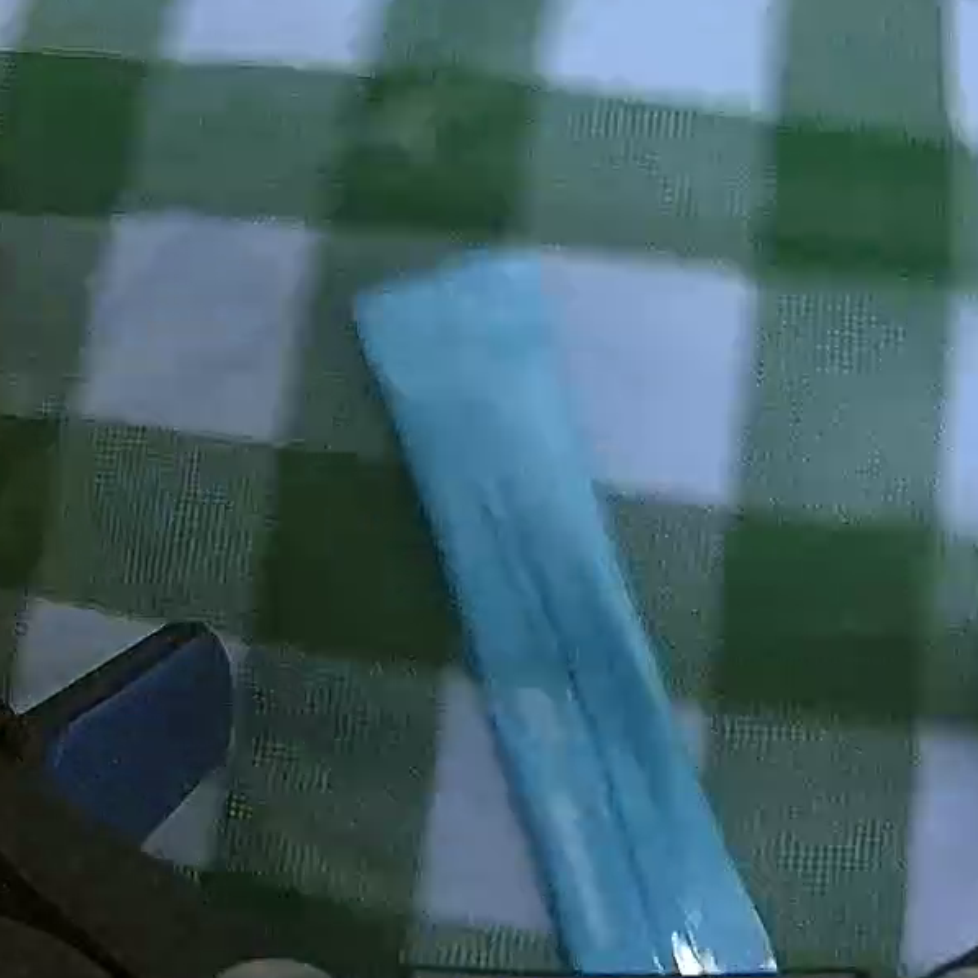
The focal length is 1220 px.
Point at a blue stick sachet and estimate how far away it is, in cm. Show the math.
Position in the image: (543, 575)
Edge pixels: (465, 665), (636, 607)
Span in pixels = √((636 - 465)² + (665 - 607)²) = 181 px
Physical span ≈ 2.2 cm
Depth = focal length × physical span / span in pixels = 1220 × 2.2 / 181 = 14.8 cm
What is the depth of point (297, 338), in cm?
16.1
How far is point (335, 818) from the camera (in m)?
0.139
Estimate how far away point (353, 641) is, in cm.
14.7
